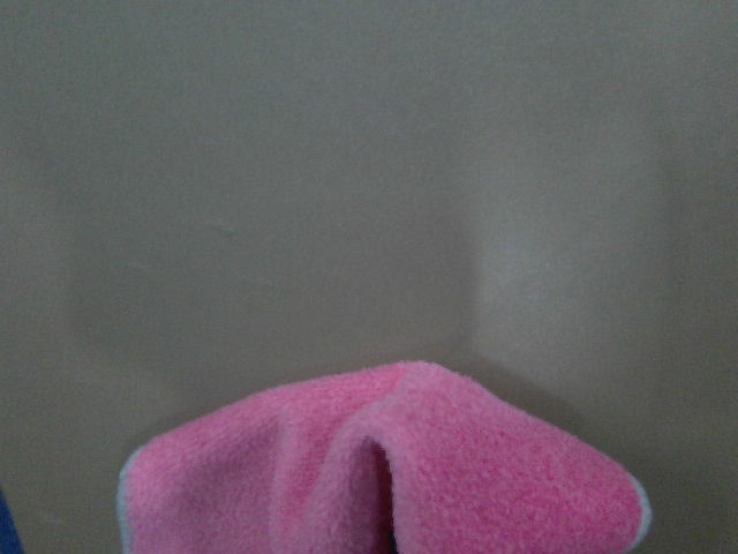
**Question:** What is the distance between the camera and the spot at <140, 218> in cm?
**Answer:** about 17.1 cm

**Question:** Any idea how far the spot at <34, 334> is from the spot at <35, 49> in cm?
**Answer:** about 9.2 cm

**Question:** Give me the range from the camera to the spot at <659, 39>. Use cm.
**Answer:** about 15.6 cm

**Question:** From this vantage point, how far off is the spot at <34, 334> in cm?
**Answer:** about 18.1 cm

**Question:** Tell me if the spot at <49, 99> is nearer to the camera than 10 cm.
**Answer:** no

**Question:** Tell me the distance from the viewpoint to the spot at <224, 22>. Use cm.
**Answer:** about 15.7 cm

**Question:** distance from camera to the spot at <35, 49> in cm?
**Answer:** about 15.9 cm

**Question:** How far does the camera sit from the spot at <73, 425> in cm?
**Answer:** about 18.9 cm

